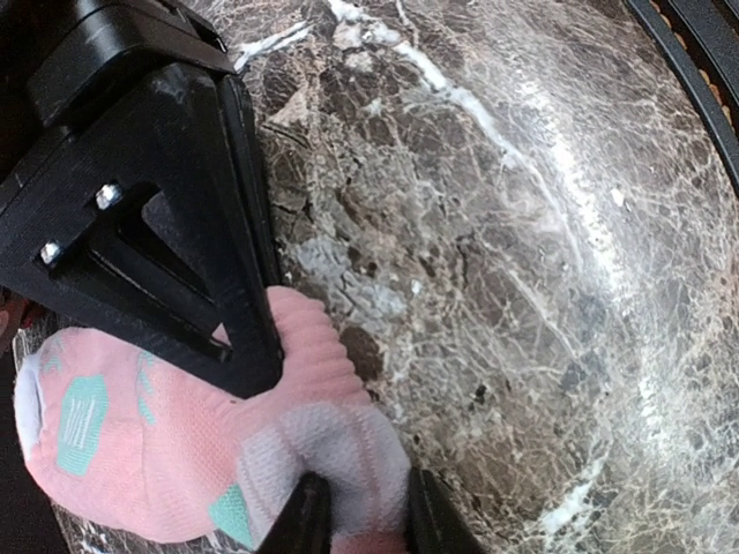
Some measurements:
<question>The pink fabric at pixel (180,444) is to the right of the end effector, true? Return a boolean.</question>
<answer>false</answer>
